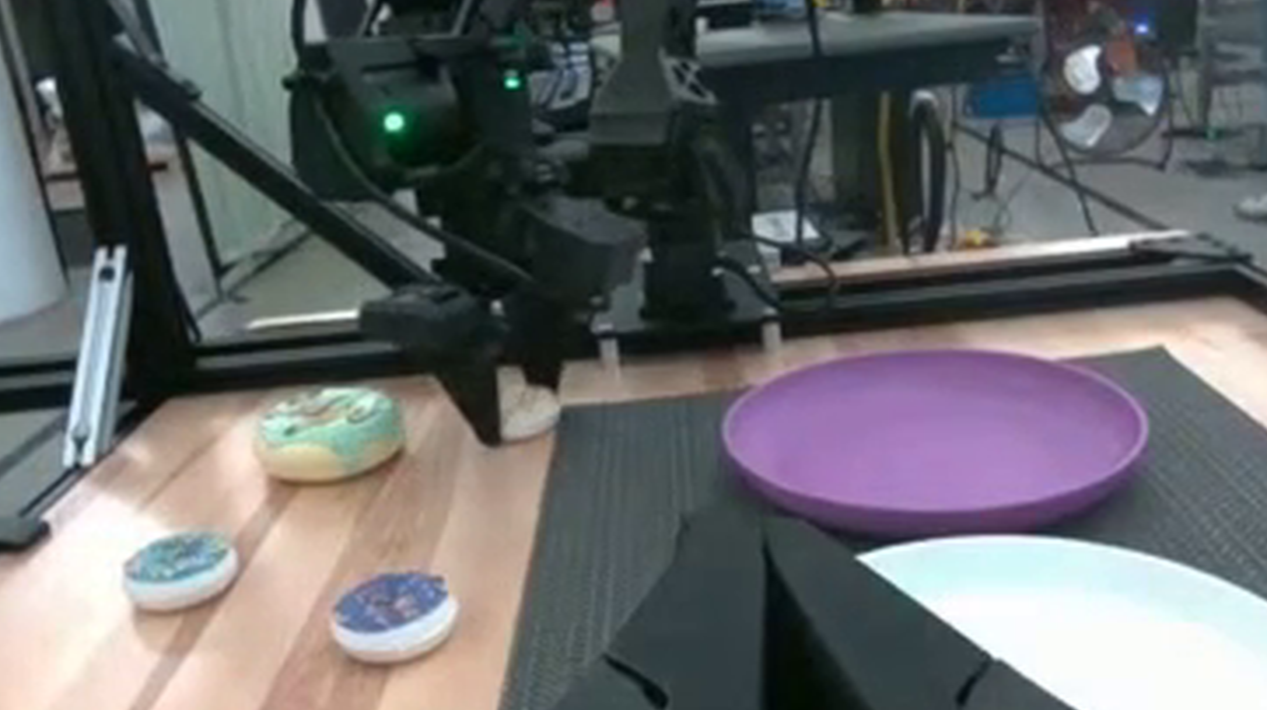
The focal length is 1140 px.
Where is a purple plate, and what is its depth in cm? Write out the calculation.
Location: (943, 442)
Edges: (726, 444), (1142, 444)
Apparent size = 1142 - 726 = 416 px
Real size ≈ 19.1 cm
Depth = focal length × real size / apparent size = 1140 × 19.1 / 416 = 52.3 cm
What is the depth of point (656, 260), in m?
0.76
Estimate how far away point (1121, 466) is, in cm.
47.5
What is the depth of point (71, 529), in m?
0.59
